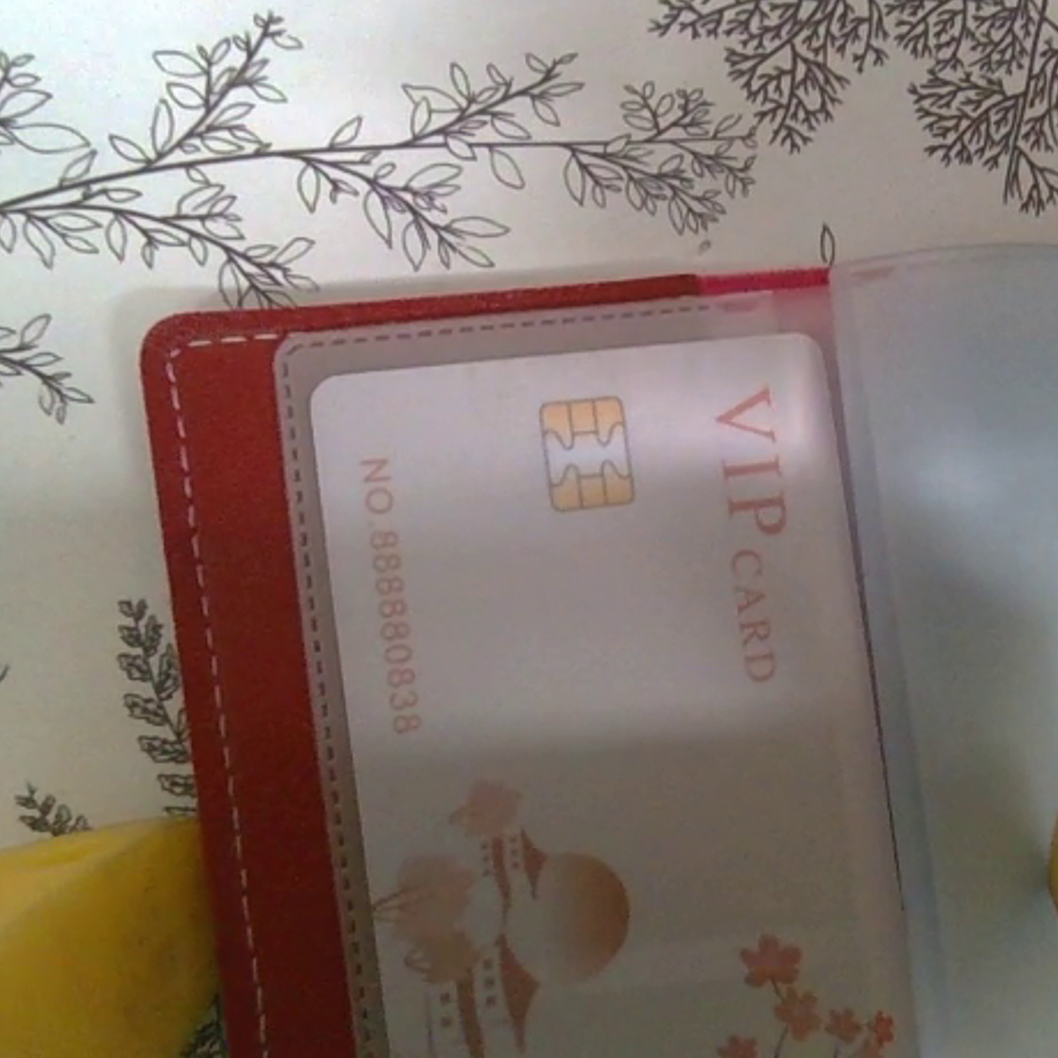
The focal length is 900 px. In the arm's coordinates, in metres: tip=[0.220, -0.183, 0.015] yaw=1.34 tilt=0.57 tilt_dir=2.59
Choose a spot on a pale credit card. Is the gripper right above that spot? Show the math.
Pale credit card: at (561, 644)
Spot straight below the gripper: (631, 834)
Error right in the image ≈ -0.007 m
Error up in the image ≈ 0.020 m
Image right, in the arm's axes = (cos(yaw), sin(yaw)) = (cos(1.34), sin(1.34)) = (0.229, 0.973)
Image up, in the arm's axes = (-sin(yaw), cos(yaw)) = (-0.973, 0.229)
Move = error right · image right + error up · image up = -0.007 · (0.229, 0.973) + 0.020 · (-0.973, 0.229) = (-0.021, -0.002) m
Target = tip + move = (0.220, -0.183) + (-0.021, -0.002) = (0.199, -0.185) m
Length of the move = √((-0.021)² + (-0.002)²) = 0.021 m
Lined up (within 0.02 m)? 0.021 ≥ 0.02, so no
